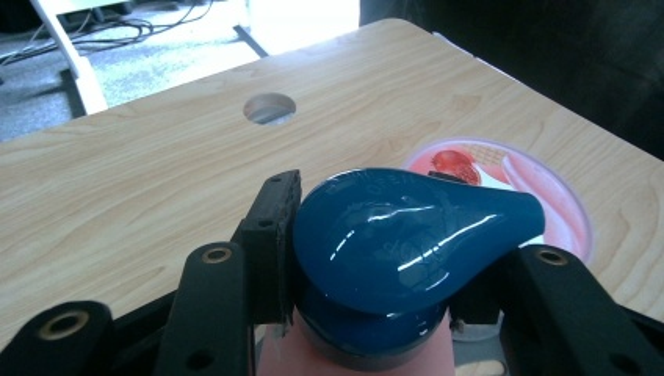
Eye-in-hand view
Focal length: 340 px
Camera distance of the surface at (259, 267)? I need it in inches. 3.0 inches.
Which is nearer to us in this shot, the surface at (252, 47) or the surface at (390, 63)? The surface at (390, 63).
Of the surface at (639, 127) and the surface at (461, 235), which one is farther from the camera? The surface at (639, 127).
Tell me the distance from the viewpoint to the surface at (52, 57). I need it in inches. 58.0 inches.
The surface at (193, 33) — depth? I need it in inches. 64.4 inches.
